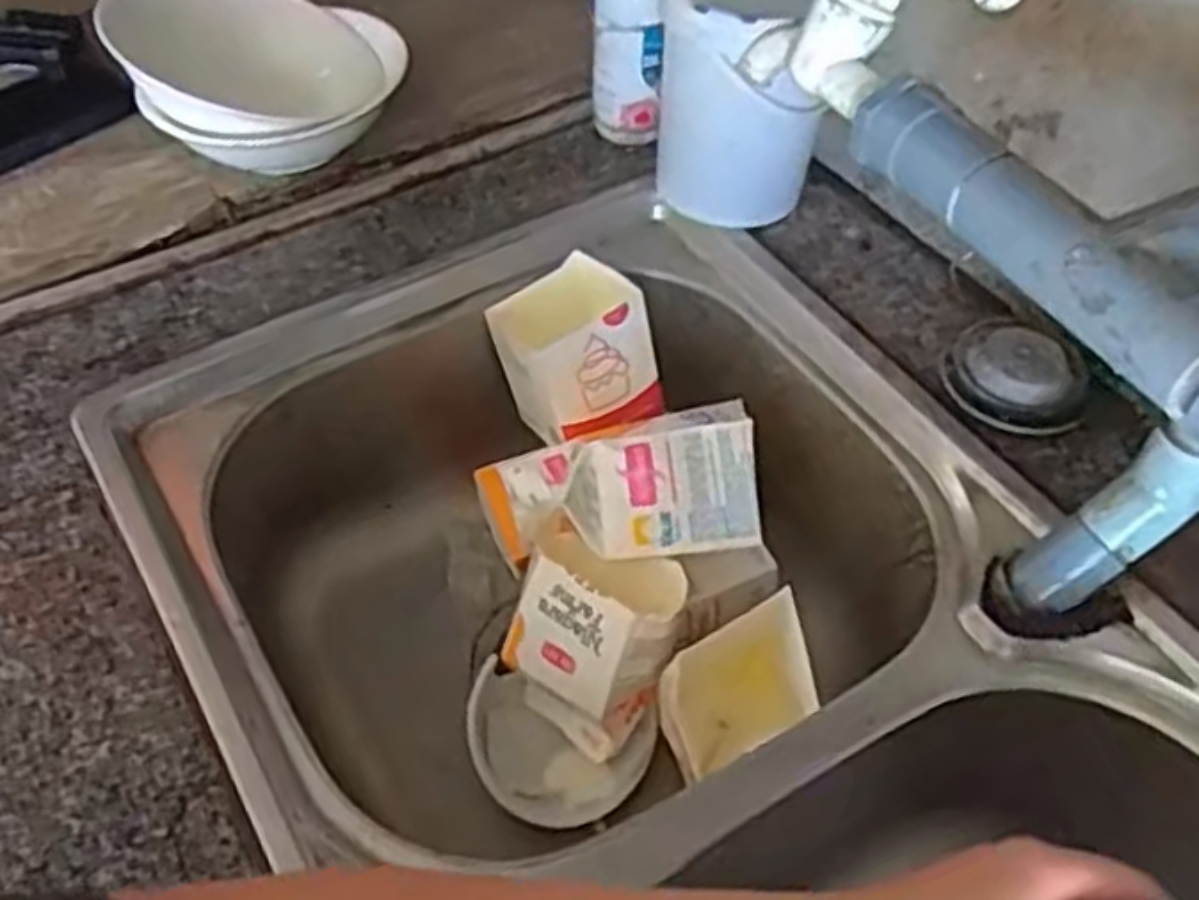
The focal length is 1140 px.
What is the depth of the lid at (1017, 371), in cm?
62.8
